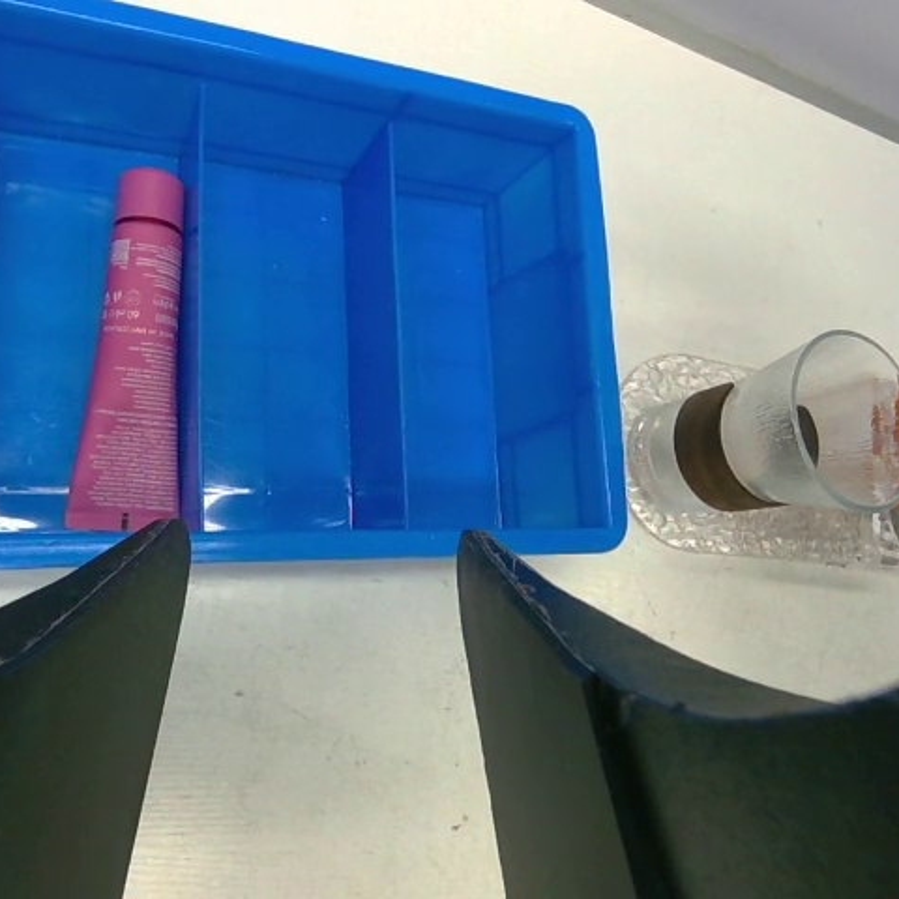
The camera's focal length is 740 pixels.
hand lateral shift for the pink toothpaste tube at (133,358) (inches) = left: 3.2
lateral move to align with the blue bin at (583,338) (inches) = right: 4.2
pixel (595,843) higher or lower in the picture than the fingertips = lower
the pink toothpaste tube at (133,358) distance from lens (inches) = 11.7
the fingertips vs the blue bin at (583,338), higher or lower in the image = lower
